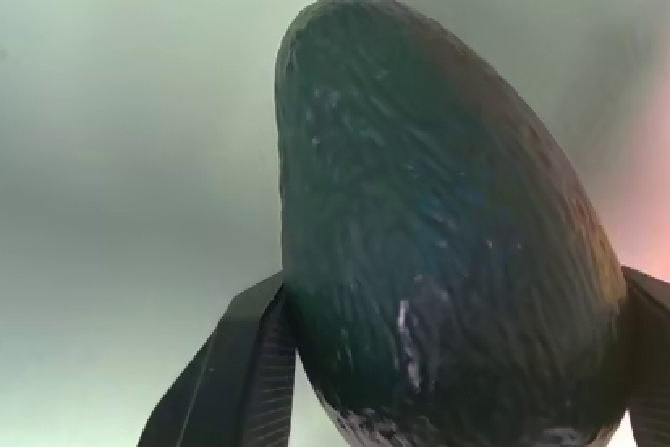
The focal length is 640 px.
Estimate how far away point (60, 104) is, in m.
0.16
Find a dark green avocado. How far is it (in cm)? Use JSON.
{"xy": [455, 287], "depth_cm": 10.1}
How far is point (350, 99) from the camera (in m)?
0.11
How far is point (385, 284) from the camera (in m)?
0.10
